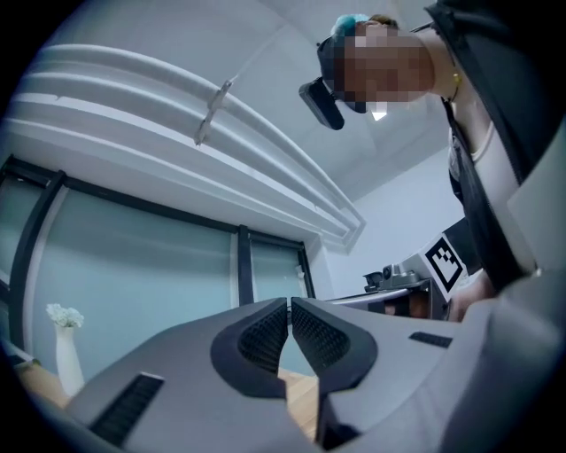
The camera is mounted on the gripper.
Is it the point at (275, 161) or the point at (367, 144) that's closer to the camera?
The point at (275, 161)
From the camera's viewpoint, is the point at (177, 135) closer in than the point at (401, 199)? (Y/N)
Y
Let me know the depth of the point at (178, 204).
Roughly 85.8 cm
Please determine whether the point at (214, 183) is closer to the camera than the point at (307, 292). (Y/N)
Y
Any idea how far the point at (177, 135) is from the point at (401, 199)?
Roughly 283.1 cm
